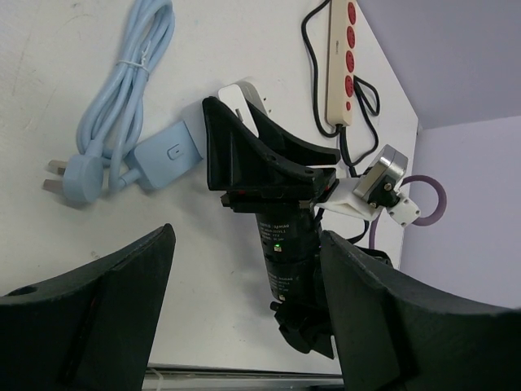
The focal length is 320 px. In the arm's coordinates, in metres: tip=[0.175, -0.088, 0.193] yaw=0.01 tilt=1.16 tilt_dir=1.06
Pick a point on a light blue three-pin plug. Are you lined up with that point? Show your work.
Light blue three-pin plug: pixel (73, 179)
Spot straight below the gripper: (90, 222)
Error right in the picture ~ -0.024 m
Error up in the picture ~ 0.033 m
Picture right, in the arm's axes = (cos(yaw), sin(yaw)) = (cos(0.01), sin(0.01)) = (1.000, 0.010)
Picture up, in the arm's axes = (-sin(yaw), cos(yaw)) = (-0.010, 1.000)
Move = error right * picture right + error up * picture up = -0.024 * (1.000, 0.010) + 0.033 * (-0.010, 1.000) = (-0.024, 0.033) m
New position = tip + move = (0.175, -0.088) + (-0.024, 0.033) = (0.151, -0.055) m
Length of the move = sqrt((-0.024)**2 + 0.033**2) = 0.041 m
Lined up (within 0.02 m)? 0.041 >= 0.02, so no
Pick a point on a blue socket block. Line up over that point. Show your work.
Blue socket block: pixel (167, 159)
Spot straight below the gripper: (90, 222)
Error right in the picture ~ 0.056 m
Error up in the picture ~ 0.058 m
Picture right, in the arm's axes = (cos(yaw), sin(yaw)) = (cos(0.01), sin(0.01)) = (1.000, 0.010)
Picture up, in the arm's axes = (-sin(yaw), cos(yaw)) = (-0.010, 1.000)
Move = error right * picture right + error up * picture up = 0.056 * (1.000, 0.010) + 0.058 * (-0.010, 1.000) = (0.055, 0.059) m
New position = tip + move = (0.175, -0.088) + (0.055, 0.059) = (0.230, -0.029) m
Length of the move = sqrt(0.055**2 + 0.059**2) = 0.081 m
Lined up before moving (within 0.02 m)? 0.081 >= 0.02, so no
